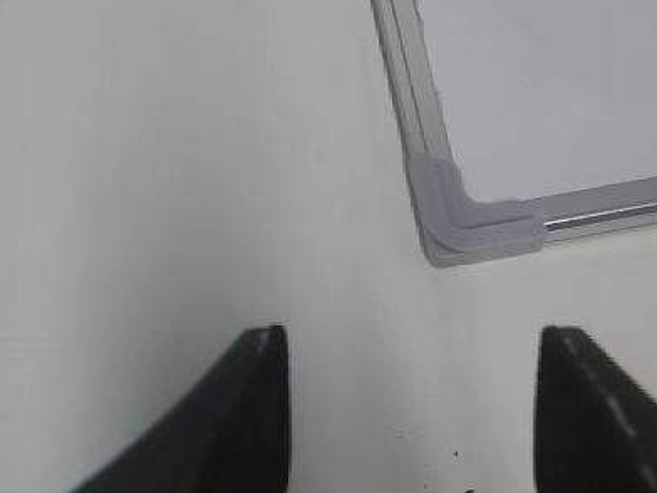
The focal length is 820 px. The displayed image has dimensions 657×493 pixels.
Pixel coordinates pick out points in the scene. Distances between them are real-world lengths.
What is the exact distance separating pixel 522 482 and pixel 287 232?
0.14 m

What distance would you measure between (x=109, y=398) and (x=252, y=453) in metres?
0.26

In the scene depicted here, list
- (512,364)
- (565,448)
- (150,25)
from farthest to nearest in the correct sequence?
(150,25) → (512,364) → (565,448)

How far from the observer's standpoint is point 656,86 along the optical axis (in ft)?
1.17

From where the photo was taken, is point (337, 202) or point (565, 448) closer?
point (565, 448)

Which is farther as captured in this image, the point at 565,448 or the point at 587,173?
the point at 587,173

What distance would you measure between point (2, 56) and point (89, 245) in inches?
4.34

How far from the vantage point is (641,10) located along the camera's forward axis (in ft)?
1.22

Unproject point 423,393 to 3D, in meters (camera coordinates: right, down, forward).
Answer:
(0.038, 0.057, 0.330)

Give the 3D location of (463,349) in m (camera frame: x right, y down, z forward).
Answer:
(0.054, 0.041, 0.334)

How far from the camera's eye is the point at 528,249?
342 millimetres

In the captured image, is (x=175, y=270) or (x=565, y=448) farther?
(x=175, y=270)

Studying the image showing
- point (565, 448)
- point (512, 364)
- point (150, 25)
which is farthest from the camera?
point (150, 25)

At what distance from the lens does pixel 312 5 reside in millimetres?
394

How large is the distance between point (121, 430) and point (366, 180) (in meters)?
0.14

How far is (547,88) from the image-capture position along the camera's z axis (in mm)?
362

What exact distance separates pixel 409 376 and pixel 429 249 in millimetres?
52

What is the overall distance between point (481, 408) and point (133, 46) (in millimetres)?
231

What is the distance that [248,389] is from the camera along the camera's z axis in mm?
99

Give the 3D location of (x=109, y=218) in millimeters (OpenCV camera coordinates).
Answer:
(-95, -13, 367)

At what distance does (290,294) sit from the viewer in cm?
34.8

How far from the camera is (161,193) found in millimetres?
368

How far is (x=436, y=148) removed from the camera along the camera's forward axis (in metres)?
0.36
